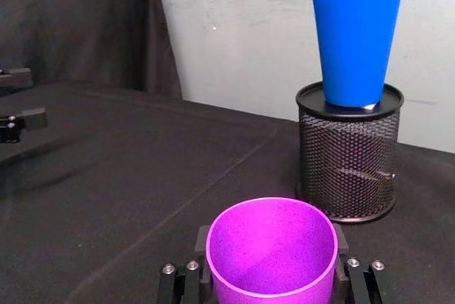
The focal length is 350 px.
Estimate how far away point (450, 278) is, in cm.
22.6
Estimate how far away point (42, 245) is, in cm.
29.3
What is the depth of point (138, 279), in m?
0.250
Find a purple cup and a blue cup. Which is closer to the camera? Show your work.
Purple cup: at (272, 247), depth: about 16.3 cm
Blue cup: at (355, 19), depth: about 23.1 cm
Compare the depths: 16.3 < 23.1
Closer: purple cup
